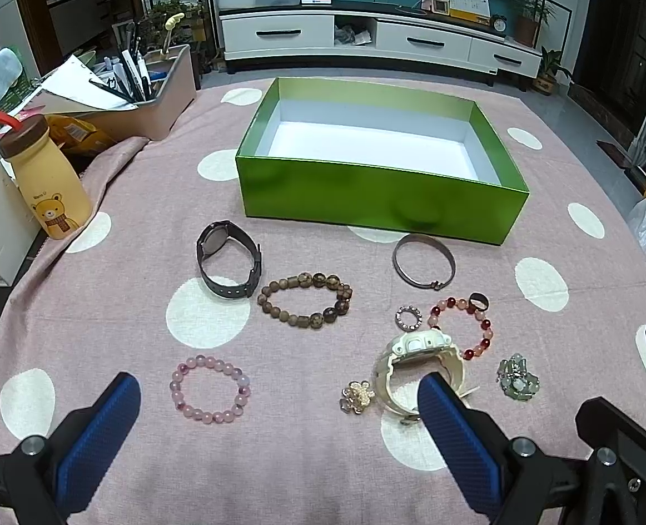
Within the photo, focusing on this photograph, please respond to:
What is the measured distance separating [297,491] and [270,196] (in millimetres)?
250

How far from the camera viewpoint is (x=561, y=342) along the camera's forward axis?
0.864 ft

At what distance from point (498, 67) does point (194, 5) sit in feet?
6.21

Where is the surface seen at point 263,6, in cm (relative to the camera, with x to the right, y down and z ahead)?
(-26.2, -136.9, 142.4)

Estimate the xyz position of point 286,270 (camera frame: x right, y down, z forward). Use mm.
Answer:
(-32, 7, 300)

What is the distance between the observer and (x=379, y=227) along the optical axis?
0.34 m

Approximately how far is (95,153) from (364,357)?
45.4 cm

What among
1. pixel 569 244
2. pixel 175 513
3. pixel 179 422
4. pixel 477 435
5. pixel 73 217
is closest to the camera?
pixel 477 435

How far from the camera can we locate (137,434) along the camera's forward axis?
0.648ft

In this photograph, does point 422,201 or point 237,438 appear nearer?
point 237,438

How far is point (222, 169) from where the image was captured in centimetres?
39.1

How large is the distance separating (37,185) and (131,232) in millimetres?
123

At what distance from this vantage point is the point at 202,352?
245 mm

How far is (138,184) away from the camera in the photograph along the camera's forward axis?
1.222 ft

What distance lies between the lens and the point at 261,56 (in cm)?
162.8

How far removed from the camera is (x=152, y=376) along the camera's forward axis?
0.747 feet

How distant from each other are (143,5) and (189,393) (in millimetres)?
2270

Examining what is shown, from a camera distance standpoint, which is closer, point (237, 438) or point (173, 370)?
point (237, 438)

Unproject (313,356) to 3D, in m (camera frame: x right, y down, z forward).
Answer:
(-0.006, 0.070, 0.251)

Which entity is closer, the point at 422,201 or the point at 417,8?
the point at 422,201

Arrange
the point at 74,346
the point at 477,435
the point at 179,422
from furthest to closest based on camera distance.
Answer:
the point at 74,346 > the point at 179,422 > the point at 477,435

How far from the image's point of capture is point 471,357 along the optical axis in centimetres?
25.2

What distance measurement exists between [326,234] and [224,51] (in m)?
1.79
